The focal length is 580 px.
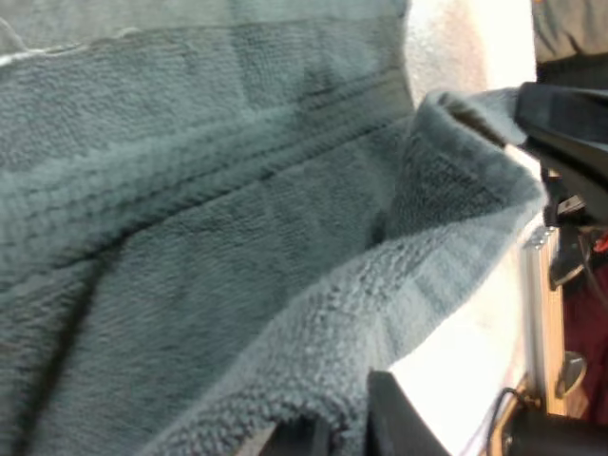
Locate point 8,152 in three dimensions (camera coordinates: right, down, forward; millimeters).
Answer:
(-75, -21, 142)

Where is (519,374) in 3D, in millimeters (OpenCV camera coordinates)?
(191, 128, 548)

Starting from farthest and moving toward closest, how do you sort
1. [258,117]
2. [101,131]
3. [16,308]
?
[258,117] > [101,131] > [16,308]

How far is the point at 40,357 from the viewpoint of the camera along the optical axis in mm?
151

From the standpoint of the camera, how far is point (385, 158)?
30.7cm

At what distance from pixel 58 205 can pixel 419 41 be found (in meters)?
0.253

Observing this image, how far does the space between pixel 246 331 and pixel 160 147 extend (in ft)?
0.247

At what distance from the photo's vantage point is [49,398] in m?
0.155

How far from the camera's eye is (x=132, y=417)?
175mm

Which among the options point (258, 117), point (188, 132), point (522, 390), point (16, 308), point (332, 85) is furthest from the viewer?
point (522, 390)

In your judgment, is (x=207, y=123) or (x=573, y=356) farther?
(x=573, y=356)

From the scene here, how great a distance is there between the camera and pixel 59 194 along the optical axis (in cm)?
15.4

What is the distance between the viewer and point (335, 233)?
267 millimetres

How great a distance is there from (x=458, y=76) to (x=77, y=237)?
1.018ft

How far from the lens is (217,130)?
20.3 cm

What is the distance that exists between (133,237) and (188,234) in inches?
0.86

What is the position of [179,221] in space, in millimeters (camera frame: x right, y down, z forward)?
(-45, -6, 189)

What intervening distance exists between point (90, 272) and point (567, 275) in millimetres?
509

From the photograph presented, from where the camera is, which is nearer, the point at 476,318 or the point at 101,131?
the point at 101,131

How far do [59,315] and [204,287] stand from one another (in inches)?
2.08

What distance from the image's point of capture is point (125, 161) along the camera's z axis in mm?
171

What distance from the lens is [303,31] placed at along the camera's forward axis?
0.805 feet

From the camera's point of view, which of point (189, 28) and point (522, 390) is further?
point (522, 390)
